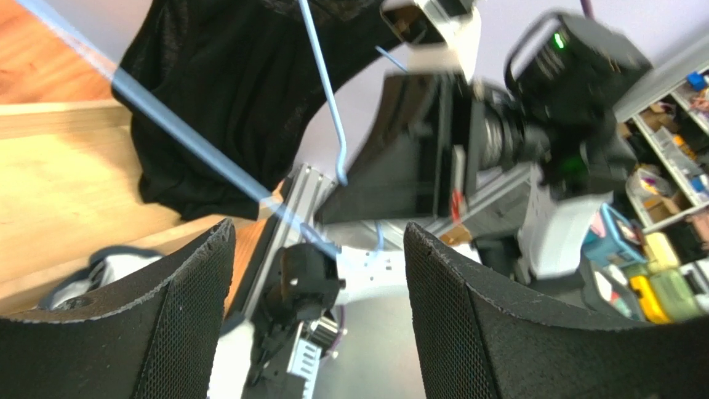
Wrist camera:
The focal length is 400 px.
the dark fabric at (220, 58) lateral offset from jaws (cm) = 11.5 to the left
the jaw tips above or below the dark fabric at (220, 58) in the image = below
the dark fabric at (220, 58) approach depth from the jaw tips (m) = 0.314
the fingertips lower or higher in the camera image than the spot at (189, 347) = higher
